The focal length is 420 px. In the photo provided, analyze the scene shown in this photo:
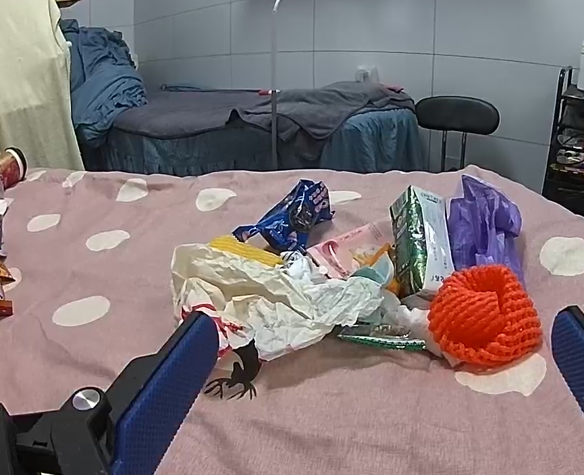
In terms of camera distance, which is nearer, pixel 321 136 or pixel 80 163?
pixel 321 136

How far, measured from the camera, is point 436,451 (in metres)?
0.197

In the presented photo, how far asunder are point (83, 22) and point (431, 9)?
2.420 m

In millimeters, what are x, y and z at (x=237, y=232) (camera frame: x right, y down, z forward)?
(-60, -5, 455)

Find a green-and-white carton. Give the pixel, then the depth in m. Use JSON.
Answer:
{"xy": [418, 242], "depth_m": 0.370}

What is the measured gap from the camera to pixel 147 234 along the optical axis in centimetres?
57.9

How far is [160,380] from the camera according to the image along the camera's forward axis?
89 millimetres

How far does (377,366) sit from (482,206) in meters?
0.201

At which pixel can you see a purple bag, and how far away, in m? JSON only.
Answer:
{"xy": [486, 221], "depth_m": 0.366}

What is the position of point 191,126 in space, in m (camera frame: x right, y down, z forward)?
(-0.365, -0.374, 1.396)

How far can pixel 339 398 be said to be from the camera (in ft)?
0.829

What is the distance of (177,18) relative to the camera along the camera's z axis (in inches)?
93.23

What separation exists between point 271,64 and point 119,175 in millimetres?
1425

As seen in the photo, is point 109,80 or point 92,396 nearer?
point 92,396

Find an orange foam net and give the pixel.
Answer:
[486, 316]

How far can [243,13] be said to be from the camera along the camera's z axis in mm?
1994

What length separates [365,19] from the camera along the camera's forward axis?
1.570 meters

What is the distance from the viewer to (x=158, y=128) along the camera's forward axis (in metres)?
1.527

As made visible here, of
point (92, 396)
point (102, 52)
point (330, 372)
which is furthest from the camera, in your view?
point (102, 52)

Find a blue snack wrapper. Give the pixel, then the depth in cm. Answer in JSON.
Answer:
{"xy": [294, 218], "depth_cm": 45.6}

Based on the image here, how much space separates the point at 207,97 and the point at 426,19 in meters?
1.104

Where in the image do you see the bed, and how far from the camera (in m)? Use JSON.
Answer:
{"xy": [317, 451], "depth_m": 0.215}
